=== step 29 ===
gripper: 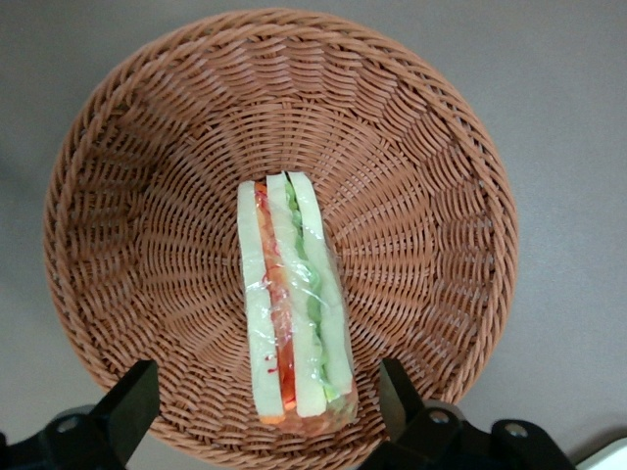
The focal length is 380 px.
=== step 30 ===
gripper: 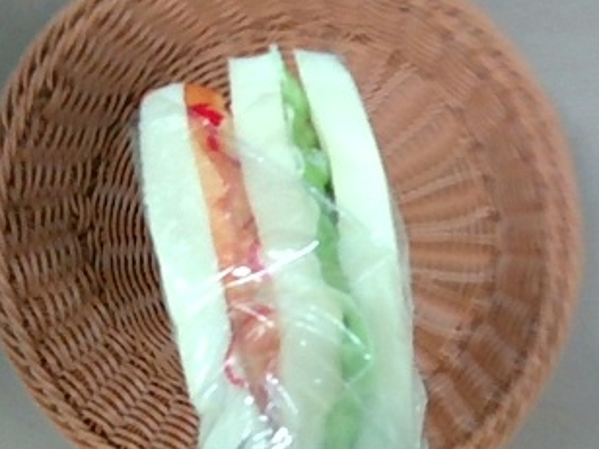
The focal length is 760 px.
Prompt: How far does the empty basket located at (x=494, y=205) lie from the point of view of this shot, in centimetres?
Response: 38.0 centimetres

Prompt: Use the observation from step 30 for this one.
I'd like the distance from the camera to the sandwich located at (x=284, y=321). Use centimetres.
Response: 13.5 centimetres

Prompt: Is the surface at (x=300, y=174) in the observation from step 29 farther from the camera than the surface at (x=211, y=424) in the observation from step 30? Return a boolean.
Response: true

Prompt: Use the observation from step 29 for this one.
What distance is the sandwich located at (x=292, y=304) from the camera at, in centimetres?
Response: 18.7 centimetres

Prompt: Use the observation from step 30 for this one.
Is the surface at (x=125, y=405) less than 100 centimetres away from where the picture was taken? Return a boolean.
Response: true

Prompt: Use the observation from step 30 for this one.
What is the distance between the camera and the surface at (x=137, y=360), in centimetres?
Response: 43.2 centimetres

